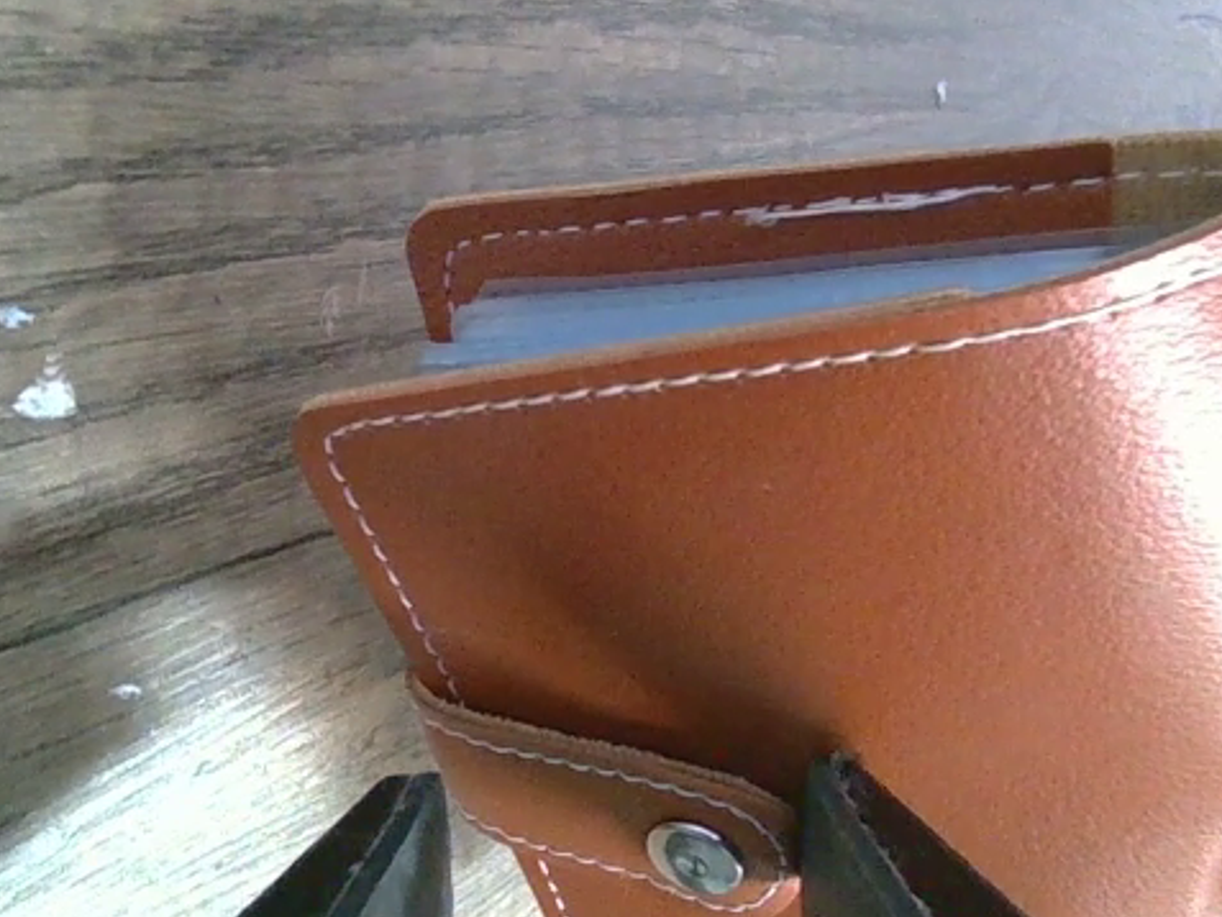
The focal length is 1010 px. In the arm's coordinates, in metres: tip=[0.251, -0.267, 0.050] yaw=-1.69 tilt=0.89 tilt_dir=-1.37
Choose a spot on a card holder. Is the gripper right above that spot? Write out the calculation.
Card holder: at (944, 585)
Spot straight below the gripper: (626, 830)
Offset right in the picture ~ 0.006 m
Offset up in the picture ~ 0.028 m
Picture right, in the arm's axes = (cos(yaw), sin(yaw)) = (cos(-1.69), sin(-1.69)) = (-0.119, -0.993)
Picture up, in the arm's axes = (-sin(yaw), cos(yaw)) = (0.993, -0.119)
Move = offset right * picture right + offset up * picture up = 0.006 * (-0.119, -0.993) + 0.028 * (0.993, -0.119) = (0.027, -0.009) m
Goal = tip + move = (0.251, -0.267) + (0.027, -0.009) = (0.278, -0.276) m
Distance to move = sqrt(0.027**2 + (-0.009)**2) = 0.028 m
Lined up (within 0.02 m)? 0.028 >= 0.02, so no
